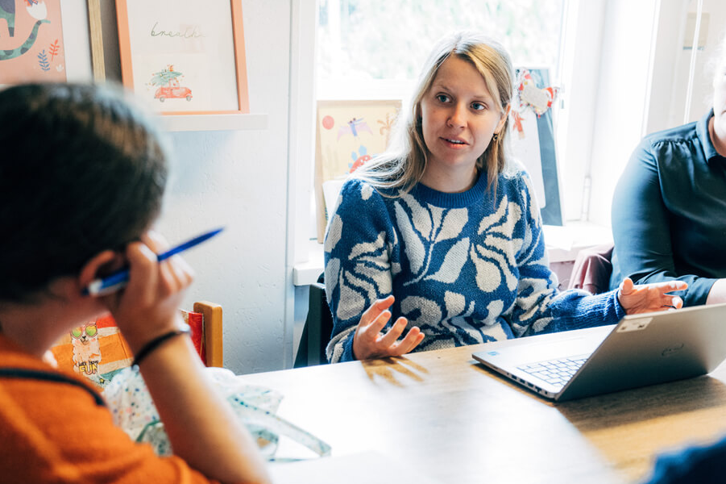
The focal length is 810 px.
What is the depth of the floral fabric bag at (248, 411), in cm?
103.5
